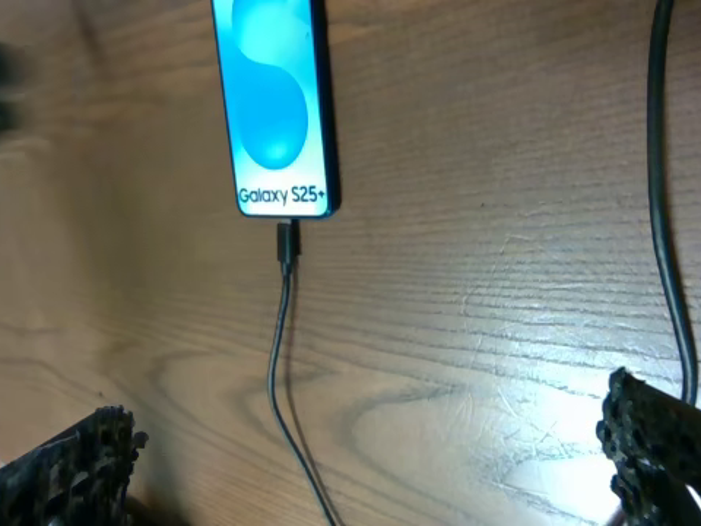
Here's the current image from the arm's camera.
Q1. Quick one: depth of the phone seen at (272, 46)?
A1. ~24.5 centimeters.

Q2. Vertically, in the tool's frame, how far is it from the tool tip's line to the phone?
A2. 7.1 centimeters up.

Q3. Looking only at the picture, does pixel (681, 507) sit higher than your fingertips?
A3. No.

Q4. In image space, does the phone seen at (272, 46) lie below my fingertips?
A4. No.

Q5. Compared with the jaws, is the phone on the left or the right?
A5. Left.

